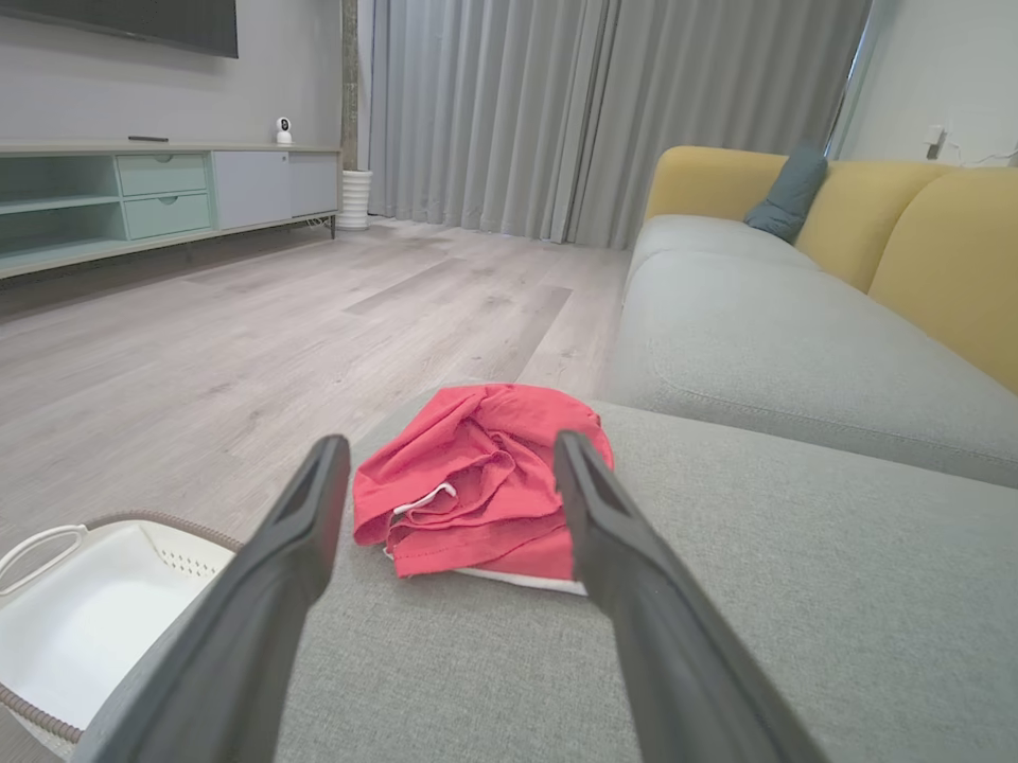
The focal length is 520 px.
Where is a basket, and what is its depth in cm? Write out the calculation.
Position in the image: (53, 632)
Edges: (0, 700), (153, 512)
Size in the image = sqrt((153 - 0)**2 + (700 - 512)**2) = 242 px
Physical size ~ 24.8 cm
Depth = focal length * physical size / size in the image = 520 * 24.8 / 242 = 53.3 cm
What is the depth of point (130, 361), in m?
1.39
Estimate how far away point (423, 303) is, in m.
2.07
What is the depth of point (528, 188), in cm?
369.5
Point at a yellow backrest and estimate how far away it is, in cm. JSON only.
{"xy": [1001, 273], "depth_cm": 88.2}
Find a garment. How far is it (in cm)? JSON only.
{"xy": [454, 489], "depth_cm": 32.0}
